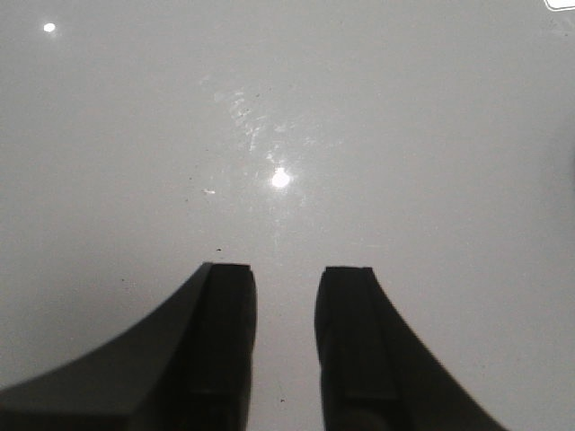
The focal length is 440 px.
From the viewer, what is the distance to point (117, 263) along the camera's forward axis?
338 mm

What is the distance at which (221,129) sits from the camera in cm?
38.8

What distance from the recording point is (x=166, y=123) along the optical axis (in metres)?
0.399

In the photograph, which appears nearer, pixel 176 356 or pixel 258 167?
pixel 176 356

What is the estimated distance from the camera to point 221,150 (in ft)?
1.238

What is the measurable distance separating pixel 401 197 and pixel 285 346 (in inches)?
5.44

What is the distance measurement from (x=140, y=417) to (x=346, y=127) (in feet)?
1.087

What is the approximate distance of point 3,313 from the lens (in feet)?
1.082

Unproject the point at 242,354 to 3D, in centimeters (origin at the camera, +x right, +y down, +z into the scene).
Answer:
(-0.9, 2.9, 8.2)

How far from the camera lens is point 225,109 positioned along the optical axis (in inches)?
15.68

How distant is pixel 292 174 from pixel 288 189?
0.014 m

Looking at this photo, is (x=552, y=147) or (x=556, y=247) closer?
(x=556, y=247)

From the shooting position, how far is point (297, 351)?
29.1 cm

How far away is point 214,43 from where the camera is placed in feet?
1.449

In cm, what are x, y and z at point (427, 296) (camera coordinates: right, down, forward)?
(9.4, 6.8, 29.8)

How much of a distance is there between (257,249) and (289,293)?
1.65 inches

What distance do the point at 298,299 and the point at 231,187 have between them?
108mm

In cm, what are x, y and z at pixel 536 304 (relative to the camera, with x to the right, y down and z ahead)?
(16.1, 7.1, 28.8)

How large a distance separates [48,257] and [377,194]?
262 millimetres

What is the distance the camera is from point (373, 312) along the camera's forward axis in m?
0.094

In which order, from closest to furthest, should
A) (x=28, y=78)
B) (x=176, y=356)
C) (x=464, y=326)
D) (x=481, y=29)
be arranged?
(x=176, y=356), (x=464, y=326), (x=481, y=29), (x=28, y=78)

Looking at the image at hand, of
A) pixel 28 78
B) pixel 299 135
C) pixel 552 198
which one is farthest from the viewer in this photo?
pixel 28 78

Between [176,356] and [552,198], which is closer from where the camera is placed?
[176,356]
